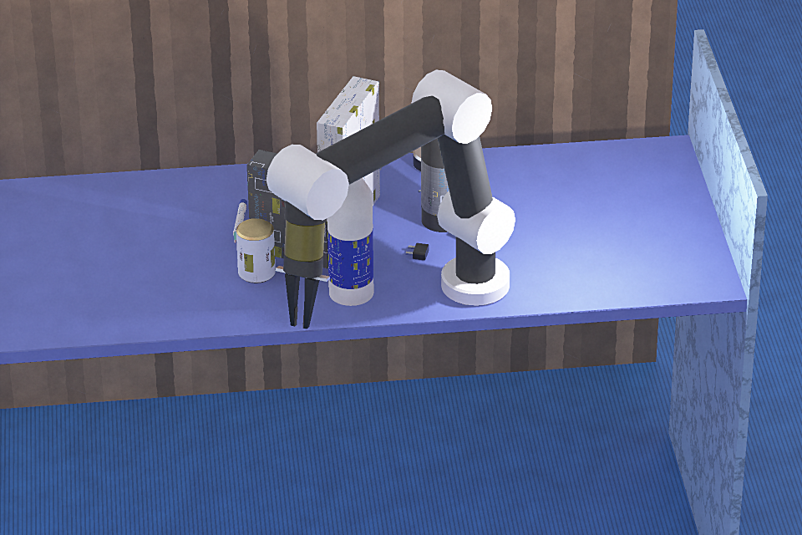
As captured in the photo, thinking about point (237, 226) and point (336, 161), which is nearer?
point (336, 161)

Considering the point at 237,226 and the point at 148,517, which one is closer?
the point at 237,226

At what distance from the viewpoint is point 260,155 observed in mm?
5550

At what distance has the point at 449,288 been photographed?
549.2 centimetres

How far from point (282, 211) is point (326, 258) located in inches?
5.10

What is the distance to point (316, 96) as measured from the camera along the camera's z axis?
20.196 ft

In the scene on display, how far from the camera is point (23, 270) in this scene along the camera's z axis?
220.33 inches

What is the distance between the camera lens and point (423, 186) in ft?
18.561

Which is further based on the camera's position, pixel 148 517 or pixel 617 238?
pixel 148 517

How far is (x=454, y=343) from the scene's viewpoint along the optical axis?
6.595m

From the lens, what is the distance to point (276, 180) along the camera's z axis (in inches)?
200.88

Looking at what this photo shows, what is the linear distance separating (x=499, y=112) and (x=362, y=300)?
891 mm

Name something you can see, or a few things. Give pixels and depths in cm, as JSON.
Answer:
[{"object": "charger", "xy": [418, 251], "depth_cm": 561.0}, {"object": "marker", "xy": [240, 216], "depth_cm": 572.0}]

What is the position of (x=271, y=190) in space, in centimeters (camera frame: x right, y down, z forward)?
(-23.5, -14.1, 513.0)

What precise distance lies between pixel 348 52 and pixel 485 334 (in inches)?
33.56

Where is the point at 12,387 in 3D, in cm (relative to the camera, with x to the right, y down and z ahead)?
(-90.3, 27.8, 652.7)

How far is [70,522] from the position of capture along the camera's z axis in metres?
6.230

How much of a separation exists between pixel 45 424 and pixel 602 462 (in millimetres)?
1290
